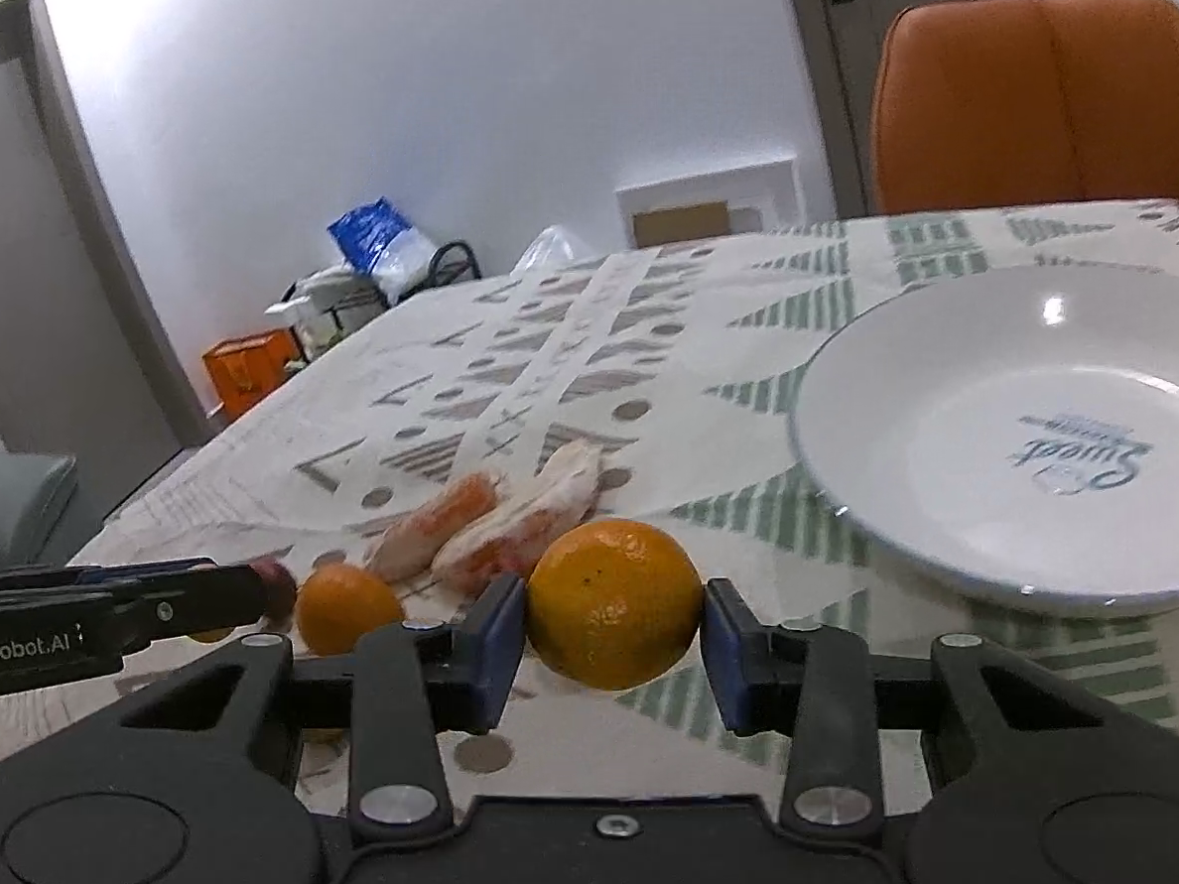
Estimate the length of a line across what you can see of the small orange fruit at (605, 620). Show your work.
Actual size ~ 3.0 cm
Endpoints: (578, 680), (649, 525)
Size in the image = sqrt((649 - 578)**2 + (680 - 525)**2) = 170 px
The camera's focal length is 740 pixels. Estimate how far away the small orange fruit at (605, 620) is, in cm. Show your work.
Distance from the camera = focal length * actual size / size in the image = 740 * 3.0 / 170 = 13.1 cm
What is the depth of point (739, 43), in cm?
153.8
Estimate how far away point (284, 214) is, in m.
2.193
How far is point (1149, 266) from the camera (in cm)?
33.5
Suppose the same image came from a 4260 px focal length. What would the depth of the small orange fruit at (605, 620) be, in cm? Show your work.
Distance from the camera = focal length * actual size / size in the image = 4260 * 3.0 / 170 = 75.2 cm
